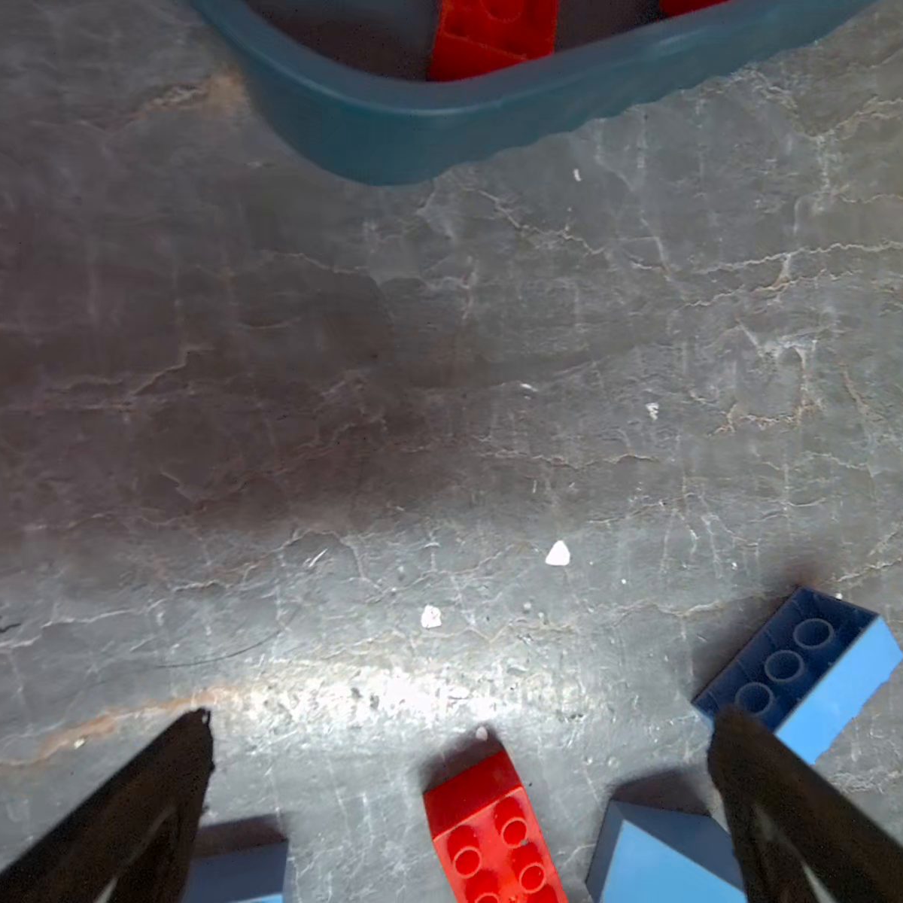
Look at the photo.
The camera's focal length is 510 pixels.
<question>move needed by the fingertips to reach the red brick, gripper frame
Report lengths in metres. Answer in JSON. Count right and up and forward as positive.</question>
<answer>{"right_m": 0.009, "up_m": -0.086, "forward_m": 0.030}</answer>
